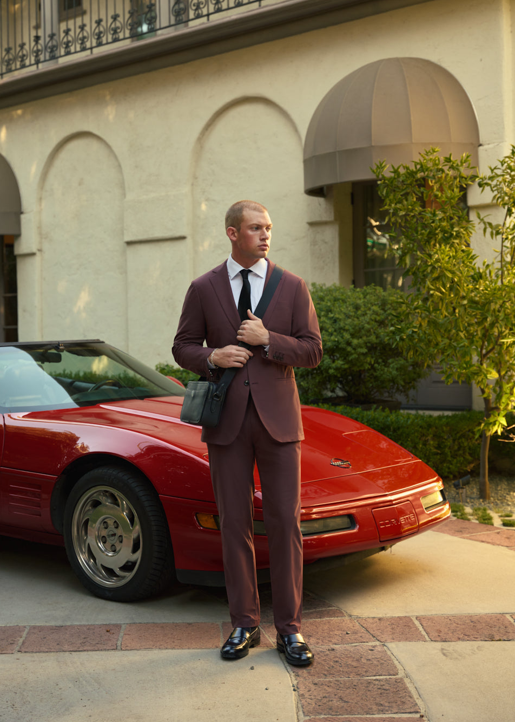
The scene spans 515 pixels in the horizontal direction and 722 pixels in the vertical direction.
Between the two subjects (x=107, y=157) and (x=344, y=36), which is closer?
(x=344, y=36)

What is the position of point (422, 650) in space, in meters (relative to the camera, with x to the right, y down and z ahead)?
(0.74, 1.30, 3.55)

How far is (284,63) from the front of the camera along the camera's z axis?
1143cm

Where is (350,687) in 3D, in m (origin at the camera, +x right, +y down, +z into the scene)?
(0.38, 1.31, 3.18)

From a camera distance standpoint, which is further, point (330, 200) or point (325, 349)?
point (330, 200)

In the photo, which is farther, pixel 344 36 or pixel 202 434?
pixel 344 36

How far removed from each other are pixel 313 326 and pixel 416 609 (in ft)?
5.24

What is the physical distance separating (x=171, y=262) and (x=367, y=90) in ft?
14.8

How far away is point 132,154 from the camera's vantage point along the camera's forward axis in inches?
522

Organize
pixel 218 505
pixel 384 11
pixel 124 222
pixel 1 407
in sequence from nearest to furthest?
pixel 218 505 → pixel 1 407 → pixel 384 11 → pixel 124 222

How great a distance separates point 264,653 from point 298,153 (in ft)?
29.4

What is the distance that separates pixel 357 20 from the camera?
10.7 m

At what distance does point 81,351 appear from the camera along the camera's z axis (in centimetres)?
543

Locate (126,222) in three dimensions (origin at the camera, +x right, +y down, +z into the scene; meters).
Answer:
(-2.18, -2.31, 13.22)

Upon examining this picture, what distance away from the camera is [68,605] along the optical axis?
420 cm

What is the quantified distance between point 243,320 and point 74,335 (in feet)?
37.5

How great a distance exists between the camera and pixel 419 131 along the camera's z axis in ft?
30.4

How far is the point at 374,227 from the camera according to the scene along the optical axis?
11285mm

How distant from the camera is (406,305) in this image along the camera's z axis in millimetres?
6622

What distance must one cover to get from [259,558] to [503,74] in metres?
7.79

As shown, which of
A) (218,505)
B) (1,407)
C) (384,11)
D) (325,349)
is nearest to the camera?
(218,505)

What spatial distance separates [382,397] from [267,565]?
19.7 ft

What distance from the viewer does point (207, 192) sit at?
41.3 ft
